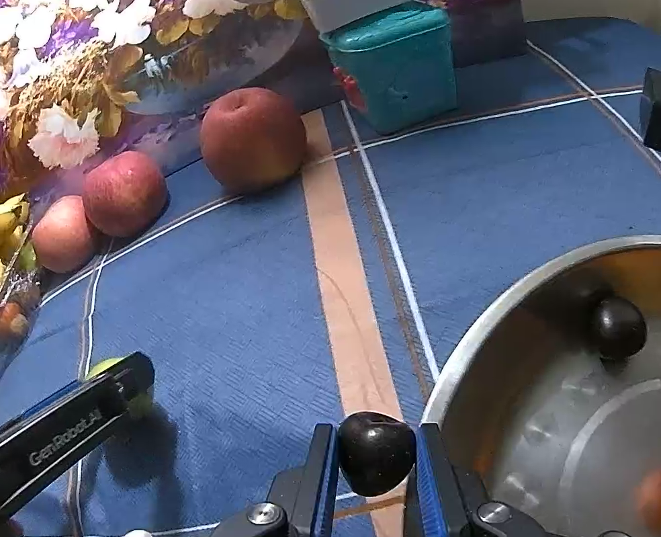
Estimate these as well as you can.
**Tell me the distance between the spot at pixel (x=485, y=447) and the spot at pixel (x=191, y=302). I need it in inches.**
7.6 in

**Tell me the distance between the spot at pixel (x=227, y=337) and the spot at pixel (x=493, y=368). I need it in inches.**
5.7 in

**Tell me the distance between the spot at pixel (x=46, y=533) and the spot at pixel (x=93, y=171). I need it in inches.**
11.2 in

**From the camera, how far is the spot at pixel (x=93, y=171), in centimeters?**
30.9 cm

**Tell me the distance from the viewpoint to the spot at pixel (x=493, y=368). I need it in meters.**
0.149 m

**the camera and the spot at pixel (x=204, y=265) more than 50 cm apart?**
no

